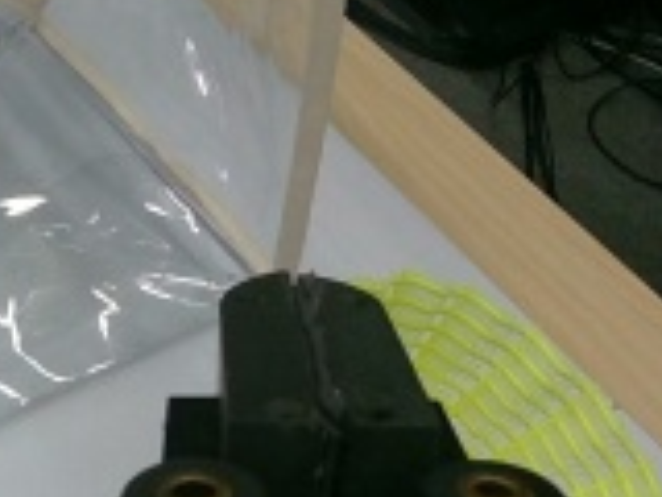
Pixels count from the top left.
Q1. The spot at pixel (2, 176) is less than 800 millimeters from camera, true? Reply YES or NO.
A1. YES

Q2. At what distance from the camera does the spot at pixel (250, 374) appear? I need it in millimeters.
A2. 92 millimeters

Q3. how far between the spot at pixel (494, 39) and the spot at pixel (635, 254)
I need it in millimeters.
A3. 461 millimeters

